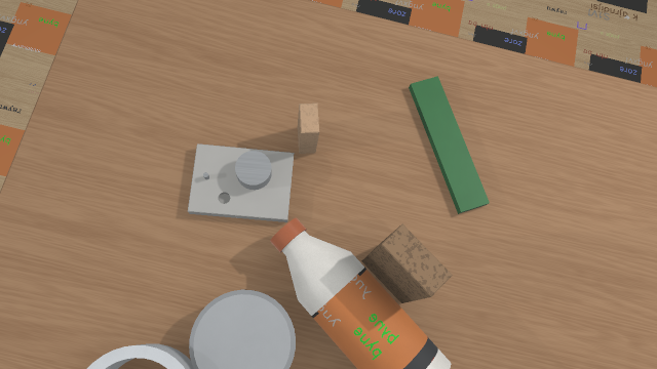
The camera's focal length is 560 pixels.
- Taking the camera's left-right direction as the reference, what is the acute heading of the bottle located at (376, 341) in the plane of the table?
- 48°
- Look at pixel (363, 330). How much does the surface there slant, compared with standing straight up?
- 73°
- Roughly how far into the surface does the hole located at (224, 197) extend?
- 0.6cm
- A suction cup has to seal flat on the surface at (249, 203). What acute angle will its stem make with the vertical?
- 0°
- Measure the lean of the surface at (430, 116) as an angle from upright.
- 89°
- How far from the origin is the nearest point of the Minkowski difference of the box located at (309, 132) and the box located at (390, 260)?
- 10.4cm
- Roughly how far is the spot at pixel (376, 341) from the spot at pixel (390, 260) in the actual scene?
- 6.6cm
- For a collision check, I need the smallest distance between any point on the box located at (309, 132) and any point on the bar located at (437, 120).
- 10.3cm
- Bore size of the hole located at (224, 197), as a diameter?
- 1.1cm
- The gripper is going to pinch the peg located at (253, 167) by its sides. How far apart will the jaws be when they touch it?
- 3.2cm
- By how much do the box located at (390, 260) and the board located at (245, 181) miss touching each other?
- 7.6cm
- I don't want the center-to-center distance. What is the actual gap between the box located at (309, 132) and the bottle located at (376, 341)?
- 6.8cm
